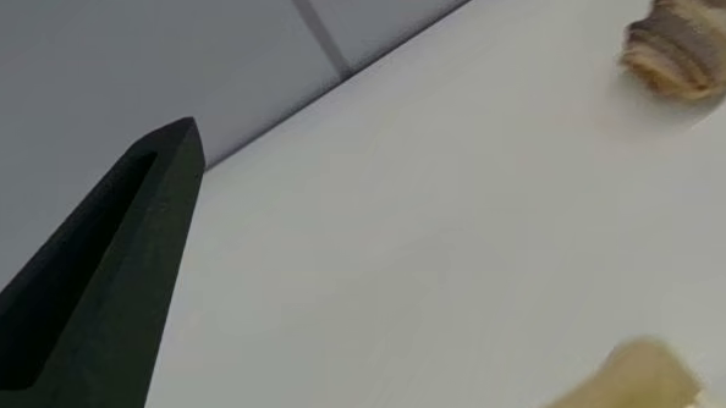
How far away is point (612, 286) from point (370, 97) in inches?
8.22

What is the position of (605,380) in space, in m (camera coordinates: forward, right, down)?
(0.401, 0.126, 0.092)

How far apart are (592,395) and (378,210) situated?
17.2cm

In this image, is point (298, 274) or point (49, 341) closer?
point (49, 341)

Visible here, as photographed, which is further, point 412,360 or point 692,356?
point 412,360

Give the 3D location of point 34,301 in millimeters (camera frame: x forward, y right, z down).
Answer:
(88, -35, 10)

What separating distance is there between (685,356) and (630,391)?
3.5 cm

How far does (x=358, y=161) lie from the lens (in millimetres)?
515

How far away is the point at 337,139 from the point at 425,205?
83 millimetres

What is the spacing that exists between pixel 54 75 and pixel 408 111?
21.1 cm

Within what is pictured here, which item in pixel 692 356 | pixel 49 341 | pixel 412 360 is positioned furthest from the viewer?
pixel 412 360

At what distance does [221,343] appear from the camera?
0.493 metres

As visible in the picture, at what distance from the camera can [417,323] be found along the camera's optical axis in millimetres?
454

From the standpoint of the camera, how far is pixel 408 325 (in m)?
0.456

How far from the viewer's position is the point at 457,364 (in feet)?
1.431

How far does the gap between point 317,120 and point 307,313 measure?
13.6 cm

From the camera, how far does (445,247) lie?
46.8cm

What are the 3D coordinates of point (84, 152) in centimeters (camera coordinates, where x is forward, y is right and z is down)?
(50.1, -16.8, -3.2)

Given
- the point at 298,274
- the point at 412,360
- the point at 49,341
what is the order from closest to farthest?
the point at 49,341, the point at 412,360, the point at 298,274

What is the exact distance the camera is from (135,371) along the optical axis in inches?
3.71

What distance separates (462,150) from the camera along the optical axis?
492 millimetres

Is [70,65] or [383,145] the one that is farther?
[383,145]

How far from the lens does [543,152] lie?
1.548ft
